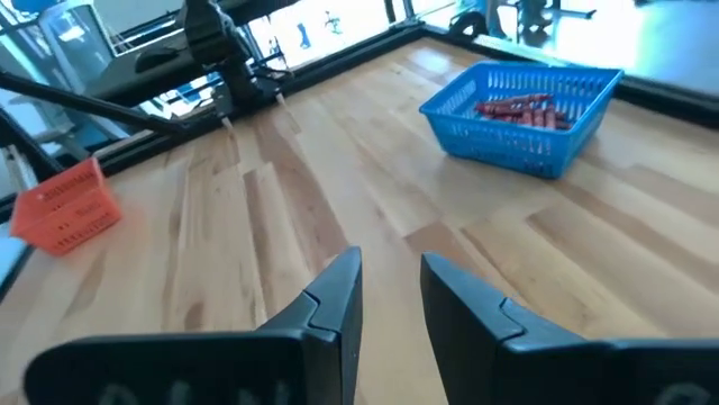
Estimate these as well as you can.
**Question:** Which is the far one, the point at 600,366 or the point at 282,108?
**Answer:** point at 282,108

**Question:** In terms of distance from the camera, by what margin does the point at 278,171 exceed the point at 479,152 in cm?
**Answer:** 12.4

**Question:** Let me know the depth of the point at 418,102. Answer in cm.
**Answer:** 51.7

**Question:** I'm checking: the point at 14,47 further than 150 centimeters from the camera? Write 1 for yes and 0 for no.
**Answer:** 1

**Question:** What is the depth value of the point at 457,294 in cm?
**Answer:** 7.7

